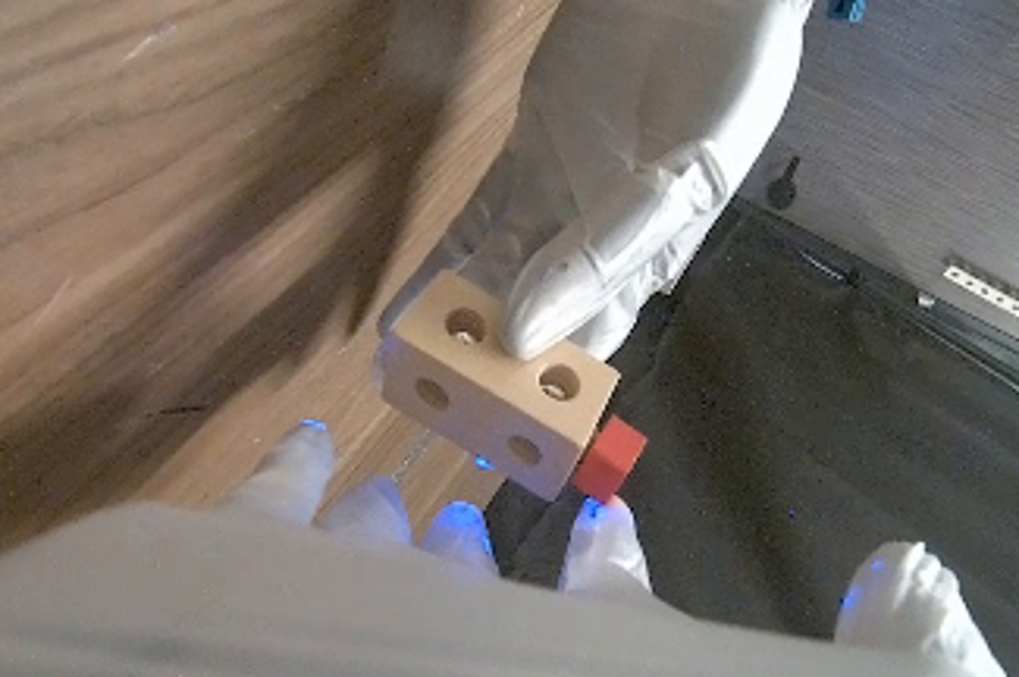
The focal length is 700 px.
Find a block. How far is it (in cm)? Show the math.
Pixel: (509, 405)
Edge pixels: (400, 324), (587, 439)
Apparent size = √((587 - 400)² + (439 - 324)²) = 220 px
True size ≈ 6.0 cm
Depth = focal length · true size / apparent size = 700 · 6.0 / 220 = 19.1 cm
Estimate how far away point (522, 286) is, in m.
0.191
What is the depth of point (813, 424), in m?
0.932
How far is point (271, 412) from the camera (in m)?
0.286
